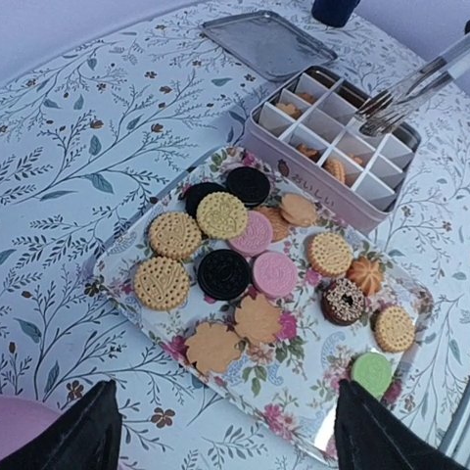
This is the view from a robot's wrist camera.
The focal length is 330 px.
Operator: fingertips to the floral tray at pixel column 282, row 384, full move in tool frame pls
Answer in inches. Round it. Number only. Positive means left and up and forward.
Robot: (-2, -6, 5)
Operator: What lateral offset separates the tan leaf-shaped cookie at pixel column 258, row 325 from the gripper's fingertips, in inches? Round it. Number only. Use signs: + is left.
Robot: -1
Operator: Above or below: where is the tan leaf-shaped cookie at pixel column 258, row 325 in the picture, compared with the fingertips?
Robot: above
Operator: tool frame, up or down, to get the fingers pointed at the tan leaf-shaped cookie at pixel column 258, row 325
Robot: down
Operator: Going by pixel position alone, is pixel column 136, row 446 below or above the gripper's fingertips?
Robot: below
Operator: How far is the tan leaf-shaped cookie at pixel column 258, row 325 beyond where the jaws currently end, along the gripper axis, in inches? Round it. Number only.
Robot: 6
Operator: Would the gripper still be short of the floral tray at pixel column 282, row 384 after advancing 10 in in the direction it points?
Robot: no
